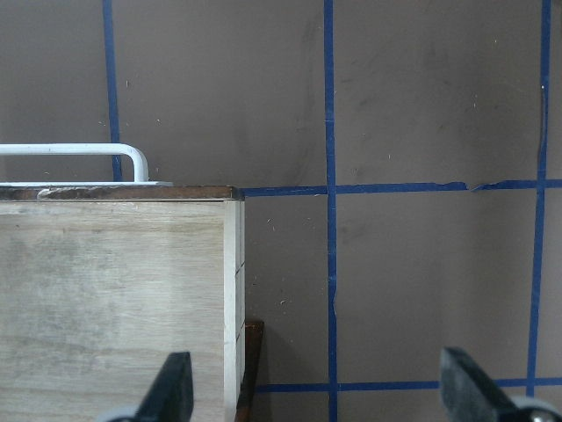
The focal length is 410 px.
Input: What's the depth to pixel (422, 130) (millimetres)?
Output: ~455 millimetres
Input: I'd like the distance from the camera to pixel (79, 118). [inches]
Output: ~18.1 inches
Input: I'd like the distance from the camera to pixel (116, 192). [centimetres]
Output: ~29.1 centimetres
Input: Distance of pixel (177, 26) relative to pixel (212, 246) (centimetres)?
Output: ~25.7 centimetres
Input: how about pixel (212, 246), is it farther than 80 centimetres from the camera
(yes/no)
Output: No
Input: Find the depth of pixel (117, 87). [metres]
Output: ~0.454 metres
